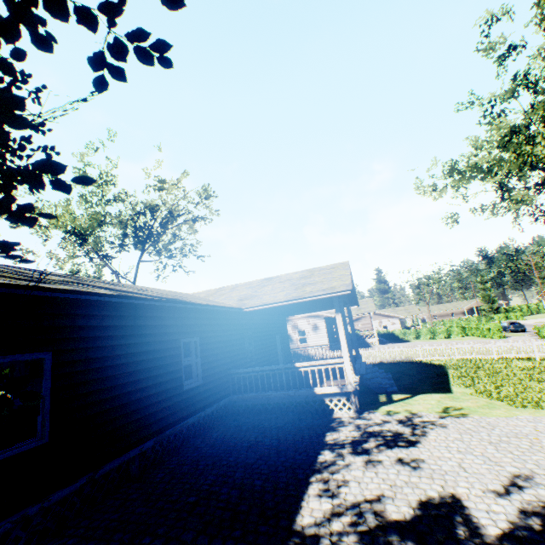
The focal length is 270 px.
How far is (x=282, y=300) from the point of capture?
10664 mm

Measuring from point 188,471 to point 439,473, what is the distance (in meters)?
5.54

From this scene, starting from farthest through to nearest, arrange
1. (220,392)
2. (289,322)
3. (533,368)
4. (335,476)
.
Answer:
(289,322) > (533,368) > (220,392) > (335,476)

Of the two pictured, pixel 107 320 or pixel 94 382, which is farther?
pixel 107 320

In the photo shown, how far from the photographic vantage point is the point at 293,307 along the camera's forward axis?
1433 centimetres

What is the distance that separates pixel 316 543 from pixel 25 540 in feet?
15.5

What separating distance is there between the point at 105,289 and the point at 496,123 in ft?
67.5

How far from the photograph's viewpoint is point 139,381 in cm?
711

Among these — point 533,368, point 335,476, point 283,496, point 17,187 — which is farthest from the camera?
point 533,368

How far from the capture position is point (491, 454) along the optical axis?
20.8 ft

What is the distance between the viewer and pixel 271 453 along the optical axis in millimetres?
6988

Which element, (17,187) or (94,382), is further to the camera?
(94,382)

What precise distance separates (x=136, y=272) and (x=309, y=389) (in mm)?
25873

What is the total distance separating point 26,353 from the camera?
4906 millimetres

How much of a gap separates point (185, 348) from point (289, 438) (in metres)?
6.36

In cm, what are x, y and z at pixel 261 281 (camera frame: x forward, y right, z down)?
(1617, -63, 53)

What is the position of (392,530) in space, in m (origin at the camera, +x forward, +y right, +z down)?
(4.21, 1.86, 3.98)

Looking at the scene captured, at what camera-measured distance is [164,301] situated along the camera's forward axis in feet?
22.1

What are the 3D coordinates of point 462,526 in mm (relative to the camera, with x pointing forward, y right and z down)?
(4207, 2938, 3924)

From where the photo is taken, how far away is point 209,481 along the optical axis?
5.85 metres

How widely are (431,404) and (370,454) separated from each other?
16.1 ft

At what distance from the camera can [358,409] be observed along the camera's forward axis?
9.69 metres

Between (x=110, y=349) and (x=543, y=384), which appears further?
(x=543, y=384)
